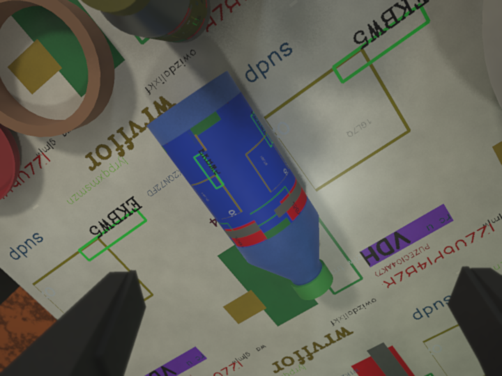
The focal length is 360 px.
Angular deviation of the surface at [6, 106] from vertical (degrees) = 0
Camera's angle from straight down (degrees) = 20
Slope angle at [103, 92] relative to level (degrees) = 90
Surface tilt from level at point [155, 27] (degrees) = 71
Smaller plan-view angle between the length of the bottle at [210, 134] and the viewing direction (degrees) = 37
